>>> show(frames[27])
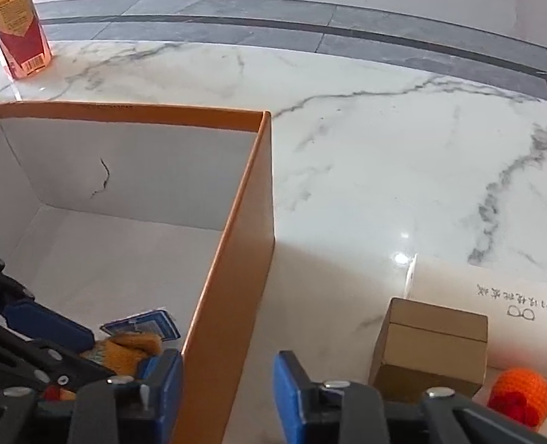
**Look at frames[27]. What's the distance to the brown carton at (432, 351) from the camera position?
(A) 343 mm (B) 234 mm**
B

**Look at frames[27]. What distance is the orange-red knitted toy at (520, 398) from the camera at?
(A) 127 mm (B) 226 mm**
B

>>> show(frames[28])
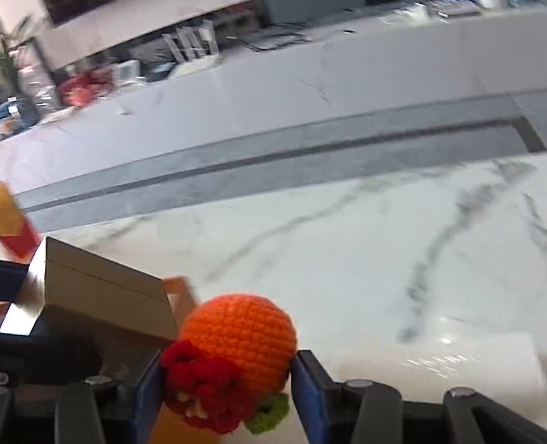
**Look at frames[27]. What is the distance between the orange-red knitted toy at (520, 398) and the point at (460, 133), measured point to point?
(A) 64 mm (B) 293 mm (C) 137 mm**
B

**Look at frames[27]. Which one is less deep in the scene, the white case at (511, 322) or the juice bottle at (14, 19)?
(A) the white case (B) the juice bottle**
A

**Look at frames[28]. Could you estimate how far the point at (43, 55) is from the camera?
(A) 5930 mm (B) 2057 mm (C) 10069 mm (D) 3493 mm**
B

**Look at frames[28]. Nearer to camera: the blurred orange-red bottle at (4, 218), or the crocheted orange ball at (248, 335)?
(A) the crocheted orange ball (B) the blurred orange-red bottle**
A

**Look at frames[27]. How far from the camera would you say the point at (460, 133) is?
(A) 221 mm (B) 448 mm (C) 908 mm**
B

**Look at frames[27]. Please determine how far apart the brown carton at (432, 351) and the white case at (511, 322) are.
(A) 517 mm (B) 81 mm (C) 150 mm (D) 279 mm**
B

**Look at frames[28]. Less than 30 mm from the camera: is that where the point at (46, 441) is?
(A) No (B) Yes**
A

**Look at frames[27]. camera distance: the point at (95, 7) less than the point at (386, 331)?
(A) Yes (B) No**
B

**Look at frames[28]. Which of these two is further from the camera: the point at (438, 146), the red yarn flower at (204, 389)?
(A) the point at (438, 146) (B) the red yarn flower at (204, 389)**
A

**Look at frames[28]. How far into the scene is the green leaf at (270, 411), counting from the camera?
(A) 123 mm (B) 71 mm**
A

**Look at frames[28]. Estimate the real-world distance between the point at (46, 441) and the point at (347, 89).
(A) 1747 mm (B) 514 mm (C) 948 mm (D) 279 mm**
A

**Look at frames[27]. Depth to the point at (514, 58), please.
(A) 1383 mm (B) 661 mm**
A

